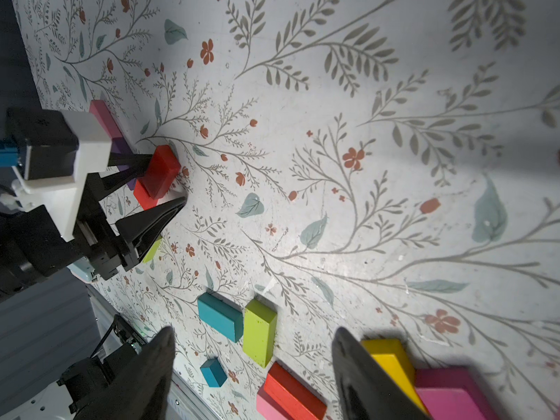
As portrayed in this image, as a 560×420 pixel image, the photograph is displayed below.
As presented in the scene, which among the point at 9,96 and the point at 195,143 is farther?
the point at 9,96

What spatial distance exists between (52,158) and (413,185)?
21.7 cm

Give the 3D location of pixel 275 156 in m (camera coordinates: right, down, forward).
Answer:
(-0.004, -0.039, 0.183)

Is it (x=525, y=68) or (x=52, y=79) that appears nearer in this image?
(x=525, y=68)

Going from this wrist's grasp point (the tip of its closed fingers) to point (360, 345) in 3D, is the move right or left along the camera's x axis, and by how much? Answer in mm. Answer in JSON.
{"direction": "right", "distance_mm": 37}

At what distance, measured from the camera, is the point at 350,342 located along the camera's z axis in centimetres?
8.6

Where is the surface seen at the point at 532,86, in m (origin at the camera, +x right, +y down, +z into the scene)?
(0.105, -0.048, 0.109)

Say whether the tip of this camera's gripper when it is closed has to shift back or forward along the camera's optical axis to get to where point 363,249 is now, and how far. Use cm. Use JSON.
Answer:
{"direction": "forward", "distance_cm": 7.2}

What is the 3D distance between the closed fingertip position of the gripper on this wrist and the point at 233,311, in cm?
18.2

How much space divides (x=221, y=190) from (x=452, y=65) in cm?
18.1

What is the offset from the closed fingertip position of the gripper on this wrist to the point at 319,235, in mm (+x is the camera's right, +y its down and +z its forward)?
(39, -31, 87)

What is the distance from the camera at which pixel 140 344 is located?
47.0 cm

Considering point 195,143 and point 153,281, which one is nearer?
point 195,143

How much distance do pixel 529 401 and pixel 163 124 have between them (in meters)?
0.33

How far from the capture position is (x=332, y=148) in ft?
0.52

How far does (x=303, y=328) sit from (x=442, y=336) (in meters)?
0.10

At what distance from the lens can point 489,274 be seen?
0.14 meters

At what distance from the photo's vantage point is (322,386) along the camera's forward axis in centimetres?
22.7

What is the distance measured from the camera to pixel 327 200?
171 millimetres

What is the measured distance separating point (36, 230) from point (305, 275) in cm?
22.4

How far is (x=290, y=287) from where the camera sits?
8.40 inches

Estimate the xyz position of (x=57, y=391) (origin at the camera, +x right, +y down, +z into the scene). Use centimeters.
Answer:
(-36.5, 27.9, 35.5)

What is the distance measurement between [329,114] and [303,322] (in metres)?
0.16

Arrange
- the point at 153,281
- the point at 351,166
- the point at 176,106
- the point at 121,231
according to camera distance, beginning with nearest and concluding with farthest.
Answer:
1. the point at 351,166
2. the point at 121,231
3. the point at 176,106
4. the point at 153,281

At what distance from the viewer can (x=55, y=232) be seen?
180mm

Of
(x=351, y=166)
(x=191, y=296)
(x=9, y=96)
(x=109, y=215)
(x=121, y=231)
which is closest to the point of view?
(x=351, y=166)

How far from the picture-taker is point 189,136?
227 mm
